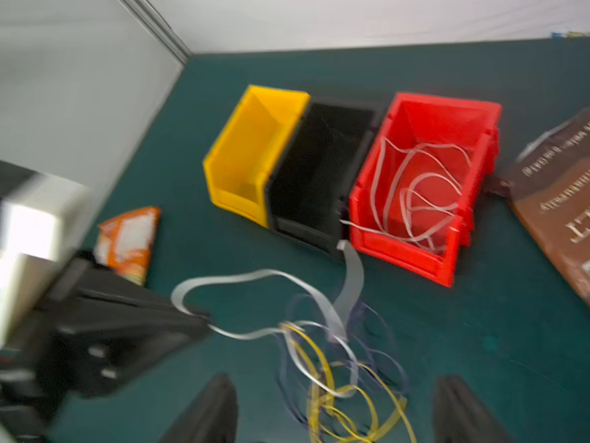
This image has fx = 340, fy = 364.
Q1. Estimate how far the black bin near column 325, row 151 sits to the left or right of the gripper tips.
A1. left 1.0 cm

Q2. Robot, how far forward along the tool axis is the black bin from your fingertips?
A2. 43.4 cm

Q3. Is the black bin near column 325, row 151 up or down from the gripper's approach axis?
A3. down

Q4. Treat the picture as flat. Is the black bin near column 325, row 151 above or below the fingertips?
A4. above

